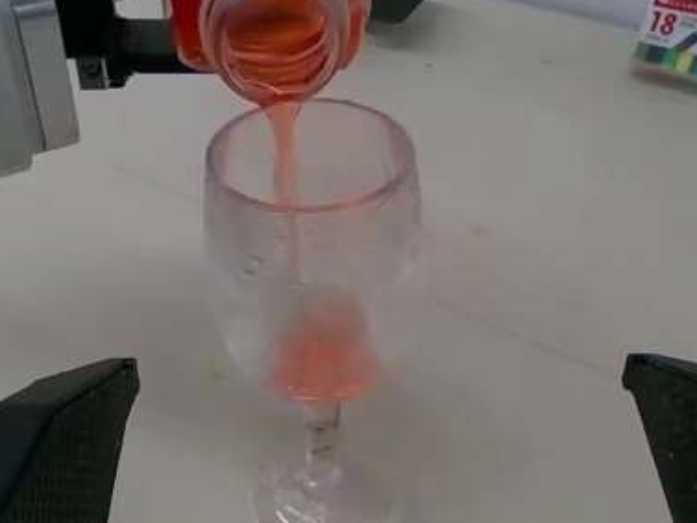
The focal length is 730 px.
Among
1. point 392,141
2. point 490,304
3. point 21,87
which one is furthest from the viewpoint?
point 490,304

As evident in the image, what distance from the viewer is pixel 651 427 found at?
0.099 meters

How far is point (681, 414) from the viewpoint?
0.299 feet

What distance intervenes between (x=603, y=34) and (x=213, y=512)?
1.763ft

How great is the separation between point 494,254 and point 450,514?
6.81 inches

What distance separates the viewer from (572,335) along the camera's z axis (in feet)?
1.256

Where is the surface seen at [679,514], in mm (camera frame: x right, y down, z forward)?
(41, 32, 90)

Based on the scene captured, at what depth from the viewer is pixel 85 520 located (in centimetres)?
7.8

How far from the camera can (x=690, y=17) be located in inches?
21.89

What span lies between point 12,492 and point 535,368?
1.079 feet

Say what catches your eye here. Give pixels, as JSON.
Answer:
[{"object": "clear stemmed wine glass", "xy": [313, 285]}]

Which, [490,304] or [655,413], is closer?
[655,413]

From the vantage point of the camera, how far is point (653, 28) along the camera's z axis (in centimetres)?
56.9

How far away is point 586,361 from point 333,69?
0.745 ft

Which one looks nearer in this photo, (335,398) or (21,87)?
(21,87)

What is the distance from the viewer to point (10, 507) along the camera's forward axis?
6.2 cm

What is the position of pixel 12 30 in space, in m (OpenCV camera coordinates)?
(-0.076, -0.052, 0.162)

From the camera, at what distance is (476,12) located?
67.7 cm
